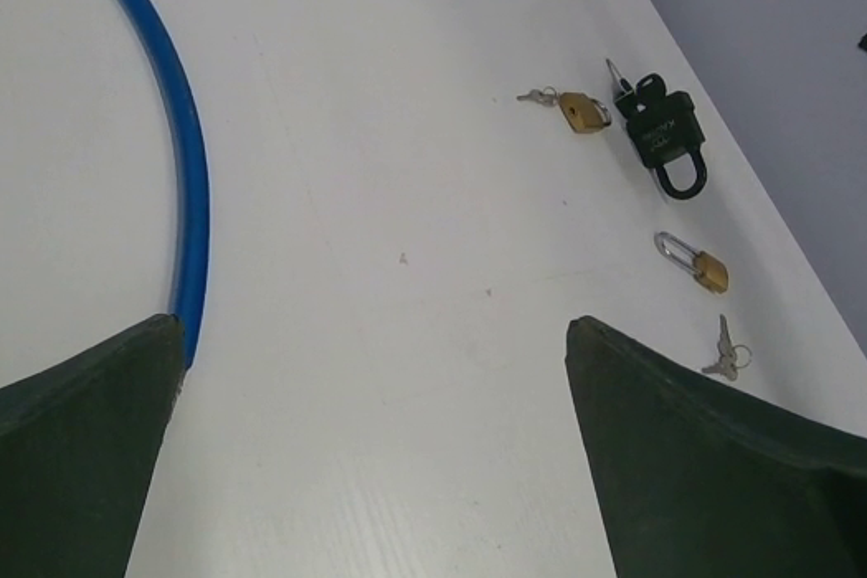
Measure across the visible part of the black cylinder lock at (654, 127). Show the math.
Actual span ≈ 5.3 cm
Edges: (632, 136), (692, 114)
Span in the image = √((692 - 632)² + (136 - 114)²) = 64 px
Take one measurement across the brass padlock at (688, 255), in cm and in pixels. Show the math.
Actual span ≈ 7.2 cm
Edges: (660, 233), (728, 286)
Span in the image = √((728 - 660)² + (286 - 233)²) = 86 px
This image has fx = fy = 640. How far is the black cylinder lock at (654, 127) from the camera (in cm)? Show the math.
Depth = focal length · actual span / span in the image = 640 · 5.3 / 64 = 53.0 cm
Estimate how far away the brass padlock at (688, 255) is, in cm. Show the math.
Depth = focal length · actual span / span in the image = 640 · 7.2 / 86 = 53.6 cm
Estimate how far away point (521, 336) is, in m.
0.389
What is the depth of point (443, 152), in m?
0.430
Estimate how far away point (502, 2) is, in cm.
57.4
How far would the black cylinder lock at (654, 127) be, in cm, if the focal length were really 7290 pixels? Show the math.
Depth = focal length · actual span / span in the image = 7290 · 5.3 / 64 = 603.7 cm
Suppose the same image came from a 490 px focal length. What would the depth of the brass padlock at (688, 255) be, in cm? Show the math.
Depth = focal length · actual span / span in the image = 490 · 7.2 / 86 = 41.0 cm
